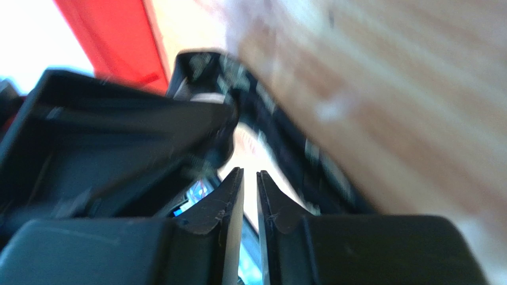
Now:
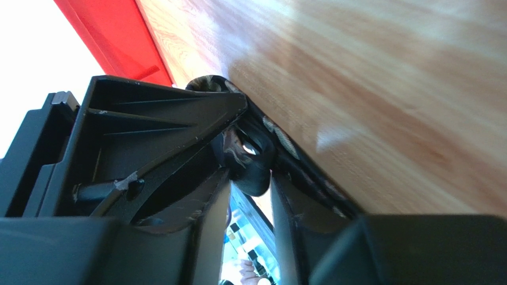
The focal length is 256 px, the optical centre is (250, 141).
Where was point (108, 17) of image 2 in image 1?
[110, 18]
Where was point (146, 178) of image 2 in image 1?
moved
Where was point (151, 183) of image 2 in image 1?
moved
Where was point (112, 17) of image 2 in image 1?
[114, 18]
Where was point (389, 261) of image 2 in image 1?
on the gripper
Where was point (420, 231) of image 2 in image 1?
on the gripper
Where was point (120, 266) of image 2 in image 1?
on the gripper
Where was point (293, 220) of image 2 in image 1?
on the gripper
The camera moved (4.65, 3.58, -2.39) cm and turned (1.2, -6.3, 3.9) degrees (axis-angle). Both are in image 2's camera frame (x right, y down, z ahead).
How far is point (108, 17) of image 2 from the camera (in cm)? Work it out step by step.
In image 1: (110, 18)
Lens distortion: small
With the camera's turn undone = (110, 18) rotated by (-1.2, 6.3, -3.9) degrees = (138, 39)
Shift in x = 138 - 108 = 30 px
Pixels from centre = 138 - 250 = -112 px
Depth = (focal length · move right - pixels from centre · move ahead) / shift = (256 · 4.65 - (-112) · (-2.39)) / 30 = (1190.4 - 267.68) / 30 = 922.72 / 30 = 30.8 cm
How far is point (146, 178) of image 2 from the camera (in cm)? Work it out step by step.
In image 1: it moved, so can't triangulate
Depth by eye ≈ 10.7 cm
